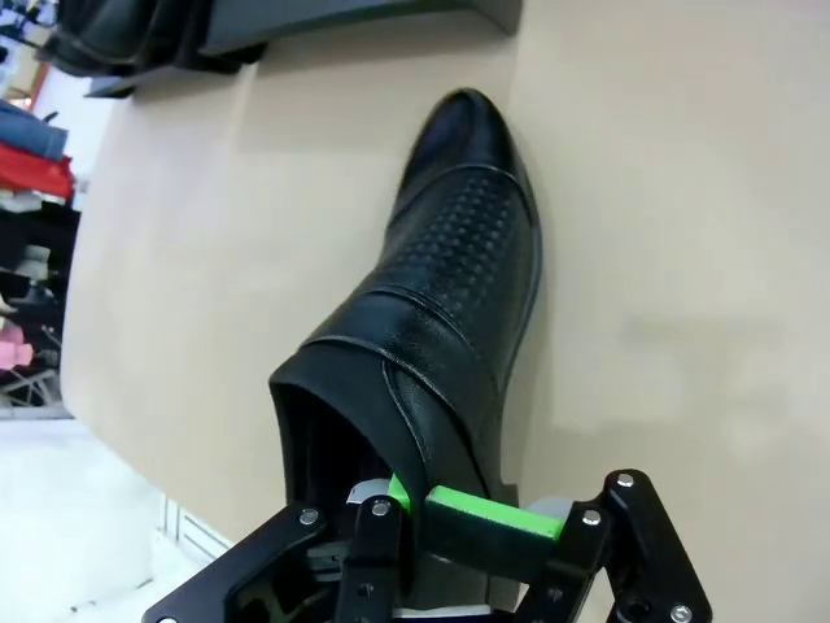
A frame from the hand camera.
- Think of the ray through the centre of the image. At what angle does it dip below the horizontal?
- 63 deg
